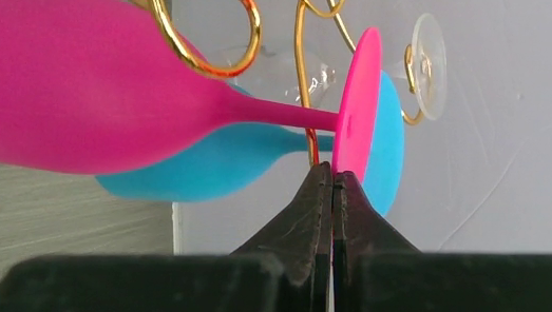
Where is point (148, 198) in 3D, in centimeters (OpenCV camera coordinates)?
(-7.3, 2.4, 28.3)

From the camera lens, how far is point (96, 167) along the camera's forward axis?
19.7cm

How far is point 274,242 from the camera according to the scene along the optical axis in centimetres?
8.5

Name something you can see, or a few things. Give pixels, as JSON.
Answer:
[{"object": "pink wine glass", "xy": [51, 93]}]

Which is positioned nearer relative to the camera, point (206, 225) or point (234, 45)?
point (234, 45)

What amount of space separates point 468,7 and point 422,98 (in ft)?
0.551

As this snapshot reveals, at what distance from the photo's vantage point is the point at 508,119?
0.377 meters

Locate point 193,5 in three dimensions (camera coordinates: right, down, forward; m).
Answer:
(-0.099, -0.183, 0.560)

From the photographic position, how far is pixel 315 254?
0.077 meters

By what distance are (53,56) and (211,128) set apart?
0.206ft

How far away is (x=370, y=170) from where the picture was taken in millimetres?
221

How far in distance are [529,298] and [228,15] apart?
549mm

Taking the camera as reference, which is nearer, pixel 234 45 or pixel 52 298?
pixel 52 298

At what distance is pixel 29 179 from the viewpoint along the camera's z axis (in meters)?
0.444

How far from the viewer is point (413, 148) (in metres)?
0.434

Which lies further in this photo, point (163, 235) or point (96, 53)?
point (163, 235)

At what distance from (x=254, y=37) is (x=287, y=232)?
0.309 ft

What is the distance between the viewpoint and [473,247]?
1.340 feet
